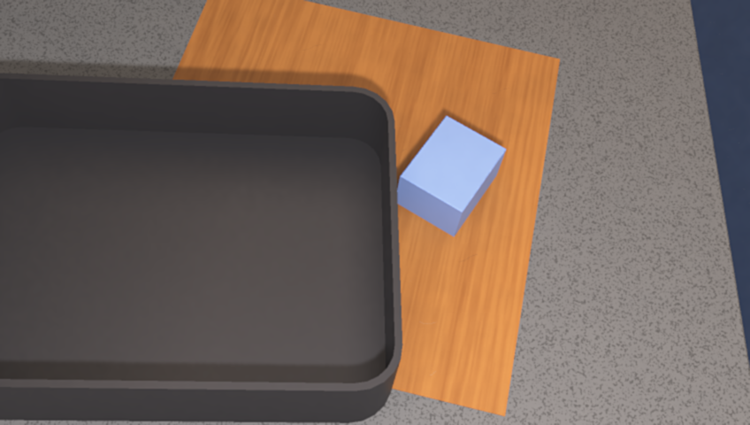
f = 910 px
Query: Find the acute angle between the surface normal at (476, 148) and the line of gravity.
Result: 0°.
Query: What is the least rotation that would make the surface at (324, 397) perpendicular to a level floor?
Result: 0°.
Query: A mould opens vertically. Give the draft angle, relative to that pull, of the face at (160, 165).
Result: 90°.
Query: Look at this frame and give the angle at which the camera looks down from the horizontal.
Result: 59°.
